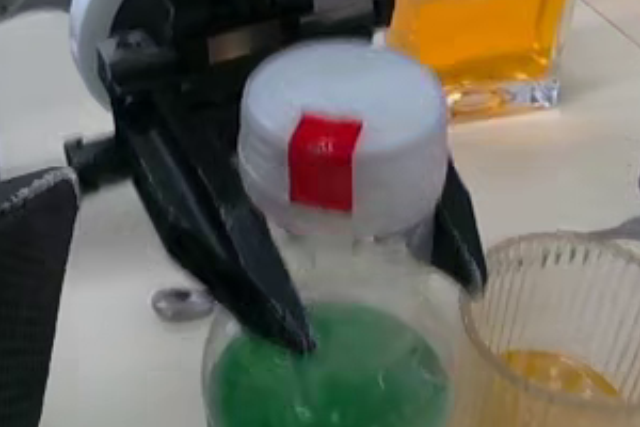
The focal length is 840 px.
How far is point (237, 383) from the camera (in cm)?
18.0
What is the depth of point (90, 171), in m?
0.222
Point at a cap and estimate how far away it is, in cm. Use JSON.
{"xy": [342, 148], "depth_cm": 13.2}
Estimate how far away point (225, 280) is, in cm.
17.3
